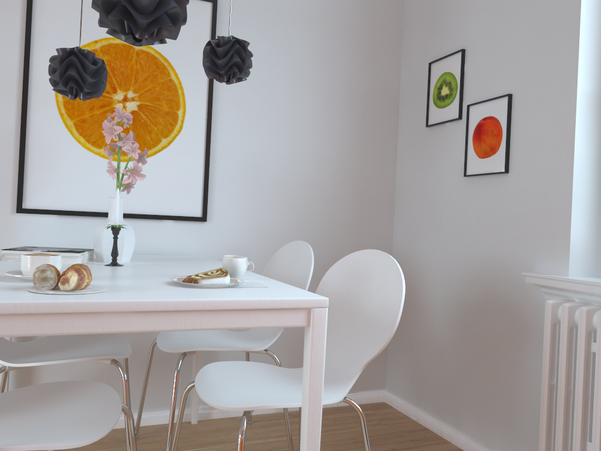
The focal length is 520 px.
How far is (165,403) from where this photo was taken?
7.87 feet

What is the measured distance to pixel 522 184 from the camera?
2.04 metres

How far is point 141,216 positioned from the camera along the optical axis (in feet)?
7.65

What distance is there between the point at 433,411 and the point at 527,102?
4.79ft

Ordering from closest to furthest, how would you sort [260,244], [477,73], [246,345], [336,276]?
[336,276] → [246,345] → [477,73] → [260,244]

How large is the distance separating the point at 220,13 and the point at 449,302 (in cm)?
173

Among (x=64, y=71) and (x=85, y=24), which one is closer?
(x=64, y=71)

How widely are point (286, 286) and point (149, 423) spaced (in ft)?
4.37

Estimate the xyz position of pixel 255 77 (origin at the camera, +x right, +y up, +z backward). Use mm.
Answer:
(-143, 696, -2544)

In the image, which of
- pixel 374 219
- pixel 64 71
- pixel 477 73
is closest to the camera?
pixel 64 71

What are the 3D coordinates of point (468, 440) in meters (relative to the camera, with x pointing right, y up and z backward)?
(0.79, -0.95, -2.24)

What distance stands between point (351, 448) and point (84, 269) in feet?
5.01

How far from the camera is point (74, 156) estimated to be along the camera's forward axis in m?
2.23

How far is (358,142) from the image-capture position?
109 inches

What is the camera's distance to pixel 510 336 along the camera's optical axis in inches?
81.2

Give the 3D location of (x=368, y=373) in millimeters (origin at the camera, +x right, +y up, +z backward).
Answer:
(454, -828, -2808)

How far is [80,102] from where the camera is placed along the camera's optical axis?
2236mm

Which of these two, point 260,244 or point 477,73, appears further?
point 260,244

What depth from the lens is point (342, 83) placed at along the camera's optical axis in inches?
107

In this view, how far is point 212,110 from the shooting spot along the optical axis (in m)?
2.46

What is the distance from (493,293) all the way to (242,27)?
1.67 meters

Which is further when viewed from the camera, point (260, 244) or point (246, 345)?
point (260, 244)

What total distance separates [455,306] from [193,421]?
131 cm
